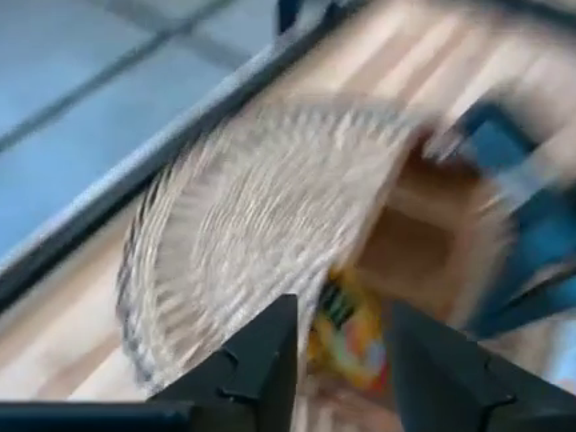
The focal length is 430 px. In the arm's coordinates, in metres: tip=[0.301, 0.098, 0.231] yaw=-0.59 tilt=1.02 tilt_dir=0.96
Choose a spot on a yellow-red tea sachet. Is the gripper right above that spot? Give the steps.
Yellow-red tea sachet: pixel (346, 331)
Where the gripper would land: below the picture
Offset right in the picture ~ 0.017 m
Offset up in the picture ~ 0.075 m
Picture right, in the arm's axes = (cos(yaw), sin(yaw)) = (cos(-0.59), sin(-0.59)) = (0.831, -0.556)
Picture up, in the arm's axes = (-sin(yaw), cos(yaw)) = (0.556, 0.831)
Move = offset right * picture right + offset up * picture up = 0.017 * (0.831, -0.556) + 0.075 * (0.556, 0.831) = (0.056, 0.053) m
New position = tip + move = (0.301, 0.098) + (0.056, 0.053) = (0.357, 0.151) m
Length of the move = sqrt(0.056**2 + 0.053**2) = 0.077 m
Lined up (within 0.02 m)? 0.077 >= 0.02, so no
